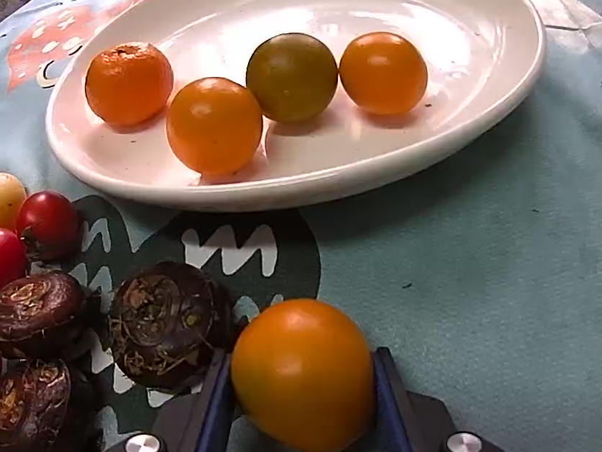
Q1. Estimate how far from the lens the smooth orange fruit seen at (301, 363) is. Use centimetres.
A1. 10.1

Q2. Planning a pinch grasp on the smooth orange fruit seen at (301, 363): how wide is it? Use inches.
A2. 1.6

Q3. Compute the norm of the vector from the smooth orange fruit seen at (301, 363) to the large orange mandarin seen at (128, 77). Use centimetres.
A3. 16.0

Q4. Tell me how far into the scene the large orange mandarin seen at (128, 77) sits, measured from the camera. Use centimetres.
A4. 18.7

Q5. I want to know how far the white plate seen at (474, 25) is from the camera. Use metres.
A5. 0.212

